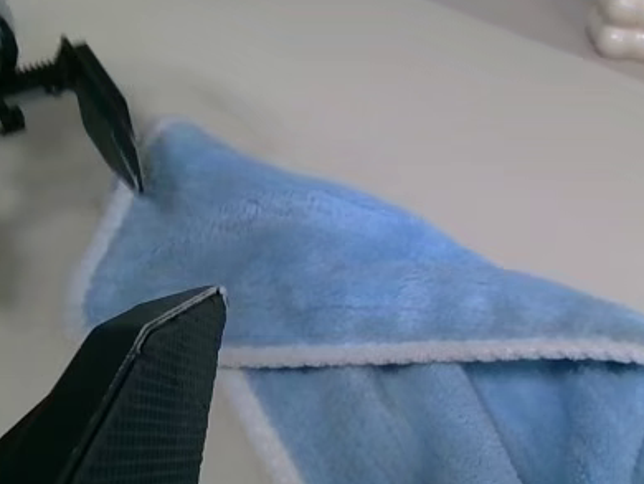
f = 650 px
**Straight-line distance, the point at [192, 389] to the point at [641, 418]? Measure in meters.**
0.149 meters

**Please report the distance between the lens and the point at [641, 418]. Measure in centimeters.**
The depth is 18.1 centimeters.

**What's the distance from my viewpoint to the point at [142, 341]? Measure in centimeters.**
7.4 centimeters from the camera.

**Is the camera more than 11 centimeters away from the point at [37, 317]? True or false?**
True

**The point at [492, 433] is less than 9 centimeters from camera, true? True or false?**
False

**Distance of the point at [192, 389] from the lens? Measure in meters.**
I'd say 0.087 meters.

